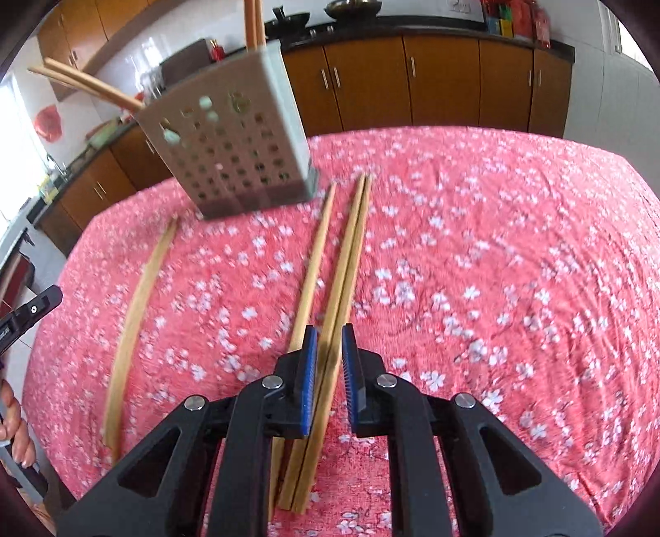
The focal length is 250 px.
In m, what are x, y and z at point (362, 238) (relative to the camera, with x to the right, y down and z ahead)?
(0.024, -0.022, 0.183)

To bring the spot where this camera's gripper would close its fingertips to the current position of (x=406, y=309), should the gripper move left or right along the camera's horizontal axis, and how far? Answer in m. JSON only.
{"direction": "right", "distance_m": 0.045}

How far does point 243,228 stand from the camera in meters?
0.228

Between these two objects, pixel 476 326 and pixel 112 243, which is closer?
pixel 476 326

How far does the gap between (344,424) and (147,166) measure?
74.07 inches

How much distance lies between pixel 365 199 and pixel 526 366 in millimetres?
173

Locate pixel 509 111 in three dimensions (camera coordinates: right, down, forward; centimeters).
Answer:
(104.8, -91.4, 99.4)

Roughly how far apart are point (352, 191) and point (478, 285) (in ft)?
0.451

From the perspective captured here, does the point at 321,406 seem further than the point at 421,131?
No

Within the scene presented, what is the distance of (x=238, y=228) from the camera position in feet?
0.755

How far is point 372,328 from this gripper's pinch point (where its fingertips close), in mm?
28

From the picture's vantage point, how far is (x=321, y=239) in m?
0.189

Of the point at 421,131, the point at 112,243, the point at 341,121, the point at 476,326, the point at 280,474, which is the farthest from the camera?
the point at 341,121

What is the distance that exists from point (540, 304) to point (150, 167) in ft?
6.315

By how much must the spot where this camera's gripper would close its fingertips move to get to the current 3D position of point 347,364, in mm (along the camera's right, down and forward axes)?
(5, 0, -37)

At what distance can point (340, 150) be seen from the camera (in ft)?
0.915

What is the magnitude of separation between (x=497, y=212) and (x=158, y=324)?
30.3 centimetres

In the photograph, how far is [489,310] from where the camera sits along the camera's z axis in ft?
0.434

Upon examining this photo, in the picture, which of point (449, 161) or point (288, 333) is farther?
point (449, 161)

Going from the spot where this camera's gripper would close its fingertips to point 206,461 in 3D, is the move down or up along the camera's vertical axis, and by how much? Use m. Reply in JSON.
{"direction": "down", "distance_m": 0.019}

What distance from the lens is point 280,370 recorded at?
90 mm

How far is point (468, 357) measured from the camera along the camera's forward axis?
11.9 centimetres

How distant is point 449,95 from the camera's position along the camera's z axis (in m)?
1.007

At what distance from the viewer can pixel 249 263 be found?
0.645ft

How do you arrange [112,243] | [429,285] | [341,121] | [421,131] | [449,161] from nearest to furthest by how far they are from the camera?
[429,285], [449,161], [421,131], [112,243], [341,121]

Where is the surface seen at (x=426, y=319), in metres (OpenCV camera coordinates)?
(0.056, 0.030, 0.139)

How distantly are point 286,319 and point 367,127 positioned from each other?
133.9 cm
